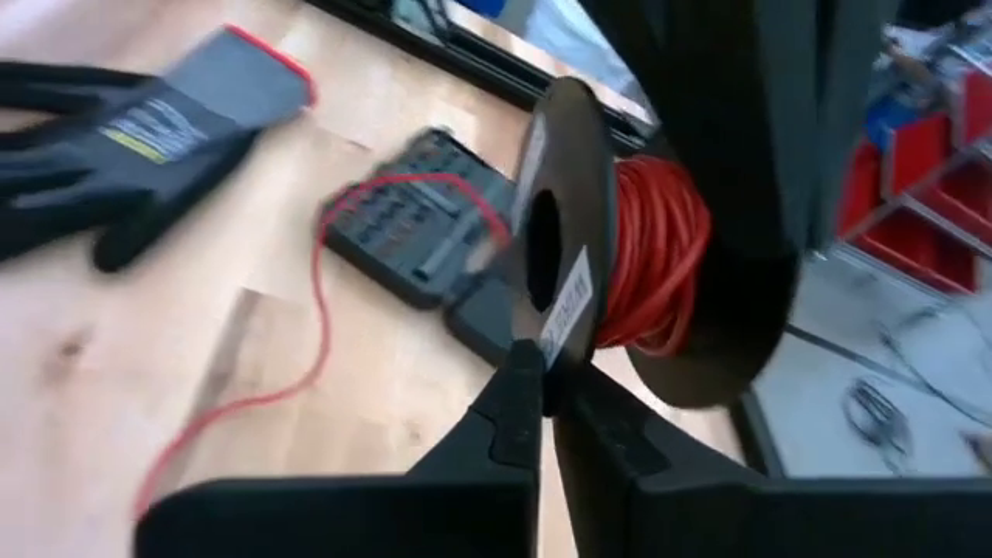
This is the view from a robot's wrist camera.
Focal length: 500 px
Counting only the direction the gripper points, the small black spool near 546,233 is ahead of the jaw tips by 1.8 centimeters.
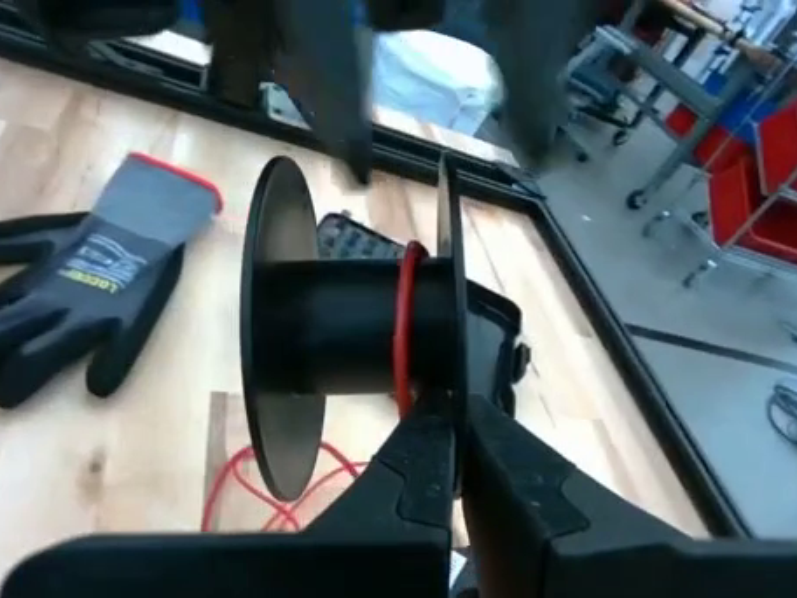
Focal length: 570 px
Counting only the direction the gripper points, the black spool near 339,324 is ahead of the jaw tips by 2.2 centimeters.
